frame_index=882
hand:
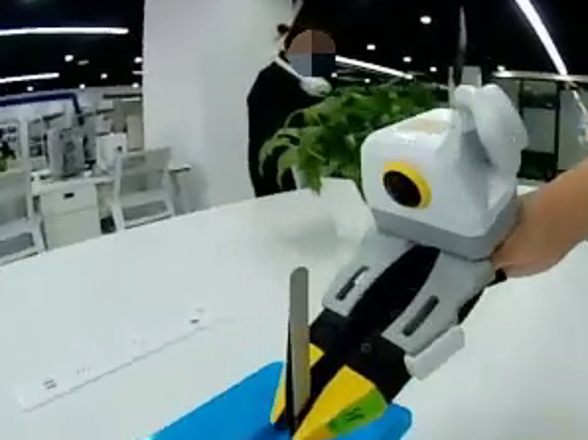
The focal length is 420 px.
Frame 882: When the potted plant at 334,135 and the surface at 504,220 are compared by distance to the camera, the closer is the surface at 504,220.
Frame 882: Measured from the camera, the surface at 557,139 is 474 centimeters away.
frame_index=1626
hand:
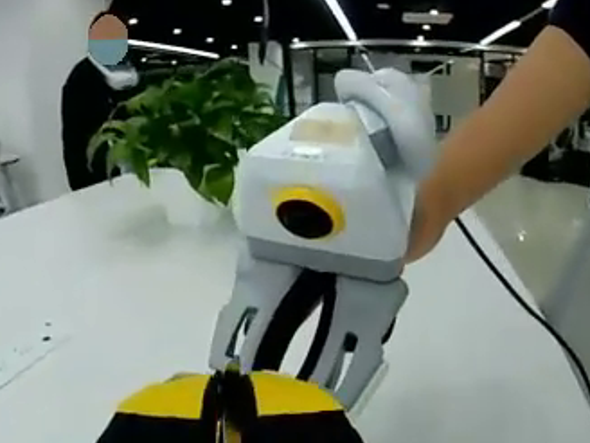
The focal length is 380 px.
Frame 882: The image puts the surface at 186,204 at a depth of 323 centimeters.
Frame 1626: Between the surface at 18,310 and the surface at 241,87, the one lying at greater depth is the surface at 241,87.
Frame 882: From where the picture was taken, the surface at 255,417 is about 28 centimeters away.
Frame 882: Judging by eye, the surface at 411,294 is 22 centimeters from the camera.
